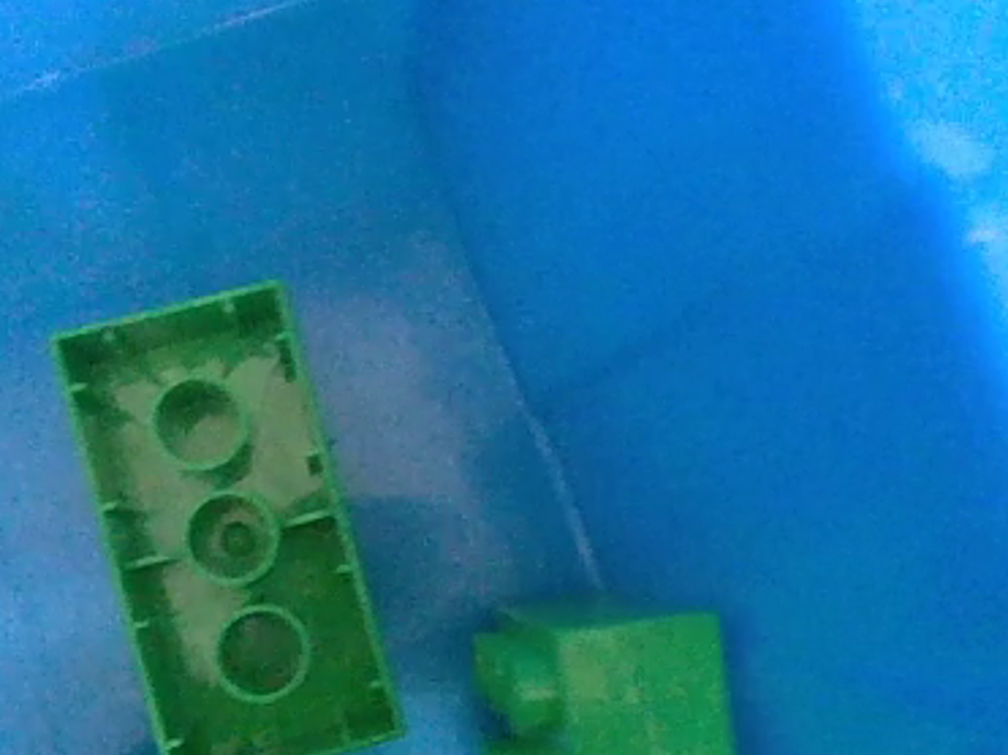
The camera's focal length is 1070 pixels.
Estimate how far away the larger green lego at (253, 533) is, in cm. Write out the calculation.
Real size ≈ 3.0 cm
Edge pixels: (115, 569), (341, 511)
Size in the image = sqrt((341 - 115)^2 + (569 - 511)^2) = 233 px
Distance from the camera = focal length * real size / size in the image = 1070 * 3.0 / 233 = 13.8 cm
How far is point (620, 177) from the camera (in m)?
0.11
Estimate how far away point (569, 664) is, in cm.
12.4
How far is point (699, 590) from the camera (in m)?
0.13
